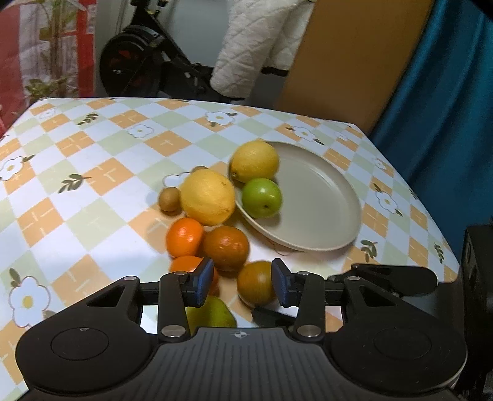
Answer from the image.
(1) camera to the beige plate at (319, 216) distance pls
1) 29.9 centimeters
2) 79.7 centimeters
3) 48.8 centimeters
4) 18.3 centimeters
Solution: 1)
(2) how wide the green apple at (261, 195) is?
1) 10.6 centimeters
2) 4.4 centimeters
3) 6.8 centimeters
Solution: 2)
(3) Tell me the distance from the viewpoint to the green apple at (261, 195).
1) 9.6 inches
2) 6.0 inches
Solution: 1)
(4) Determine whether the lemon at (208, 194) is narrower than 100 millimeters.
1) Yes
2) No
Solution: 1)
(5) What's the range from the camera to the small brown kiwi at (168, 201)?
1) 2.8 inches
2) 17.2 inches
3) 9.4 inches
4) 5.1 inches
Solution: 3)
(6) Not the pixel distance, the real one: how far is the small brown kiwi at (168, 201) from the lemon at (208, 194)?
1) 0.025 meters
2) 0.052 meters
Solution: 2)
